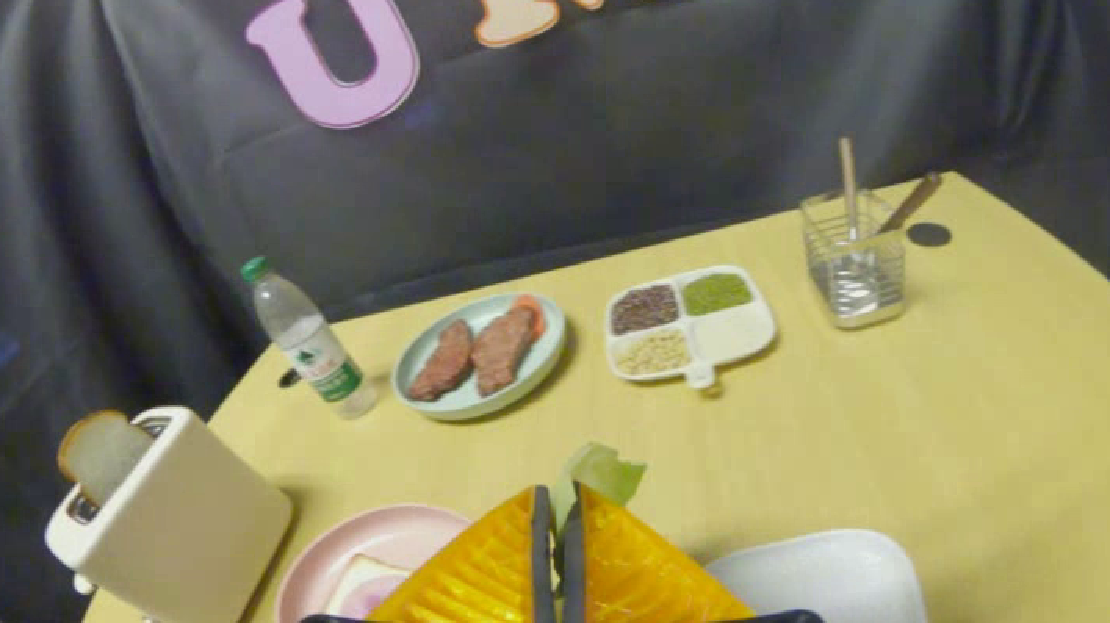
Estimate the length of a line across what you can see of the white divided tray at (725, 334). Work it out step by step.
True size ≈ 16.9 cm
Opposite edges: (606, 351), (770, 311)
Apparent size = sqrt((770 - 606)^2 + (351 - 311)^2) = 169 px
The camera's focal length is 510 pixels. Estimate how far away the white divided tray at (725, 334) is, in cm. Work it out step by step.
Depth = focal length * true size / apparent size = 510 * 16.9 / 169 = 51.0 cm
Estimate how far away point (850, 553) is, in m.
0.236
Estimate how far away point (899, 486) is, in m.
0.273
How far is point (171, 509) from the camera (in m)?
0.276
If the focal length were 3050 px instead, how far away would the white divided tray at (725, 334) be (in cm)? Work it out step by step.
Depth = focal length * true size / apparent size = 3050 * 16.9 / 169 = 305.0 cm
